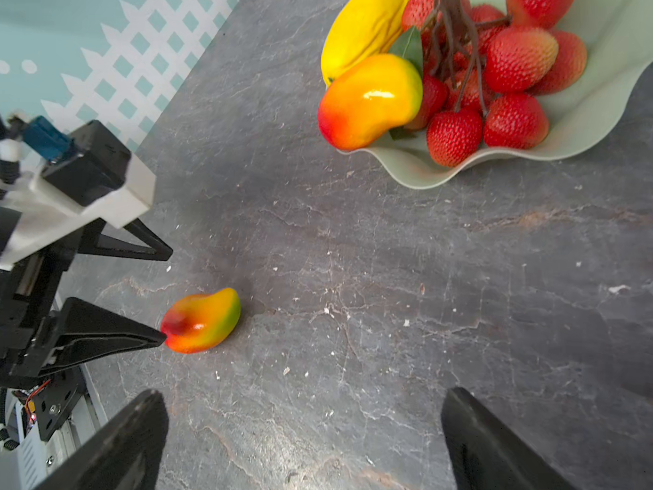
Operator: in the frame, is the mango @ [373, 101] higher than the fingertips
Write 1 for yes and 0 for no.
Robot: 1
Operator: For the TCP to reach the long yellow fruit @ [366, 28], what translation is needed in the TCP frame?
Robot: right: 4.6 centimetres, up: 11.2 centimetres and forward: 22.4 centimetres
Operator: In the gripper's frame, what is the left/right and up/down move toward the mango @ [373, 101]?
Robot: right: 4.2 centimetres and up: 6.9 centimetres
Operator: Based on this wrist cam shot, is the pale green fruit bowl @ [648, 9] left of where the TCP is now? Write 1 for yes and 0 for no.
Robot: 0
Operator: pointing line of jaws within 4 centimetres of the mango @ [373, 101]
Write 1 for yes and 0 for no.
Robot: 0
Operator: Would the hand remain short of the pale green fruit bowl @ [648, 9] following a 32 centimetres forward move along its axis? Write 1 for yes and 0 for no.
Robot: 0
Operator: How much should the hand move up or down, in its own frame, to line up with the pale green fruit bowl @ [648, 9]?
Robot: up: 11.5 centimetres
